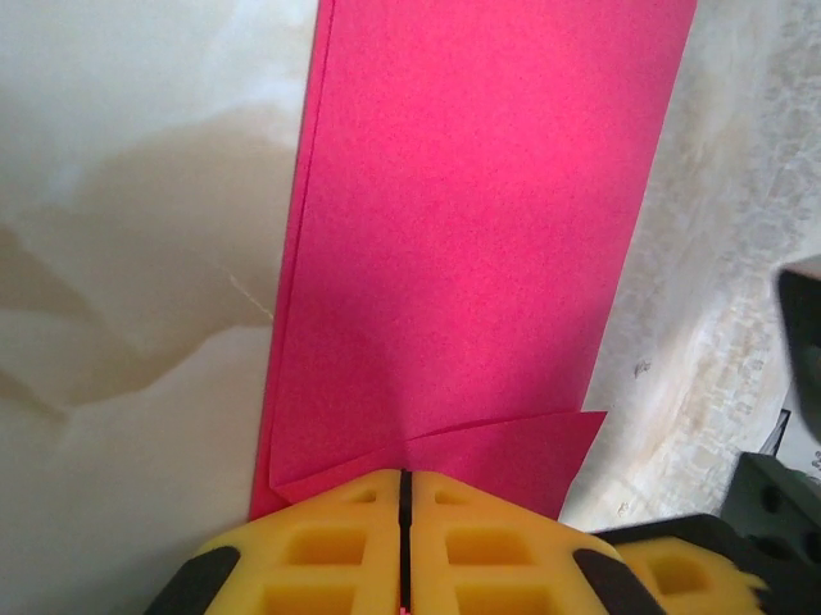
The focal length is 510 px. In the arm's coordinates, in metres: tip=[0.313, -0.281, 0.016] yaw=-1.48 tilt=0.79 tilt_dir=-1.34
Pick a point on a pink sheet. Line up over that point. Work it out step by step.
Pink sheet: at (480, 133)
Spot straight below the gripper: (396, 488)
Gap right in the image ~ 0.018 m
Gap up in the image ~ 0.063 m
Image right, in the arm's axes = (cos(yaw), sin(yaw)) = (cos(-1.48), sin(-1.48)) = (0.091, -0.996)
Image up, in the arm's axes = (-sin(yaw), cos(yaw)) = (0.996, 0.091)
Move = gap right * image right + gap up * image up = 0.018 * (0.091, -0.996) + 0.063 * (0.996, 0.091) = (0.064, -0.012) m
New position = tip + move = (0.313, -0.281) + (0.064, -0.012) = (0.377, -0.293) m
Distance to move = sqrt(0.064**2 + (-0.012)**2) = 0.065 m
Lined up before moving (within 0.02 m)? 0.065 >= 0.02, so no
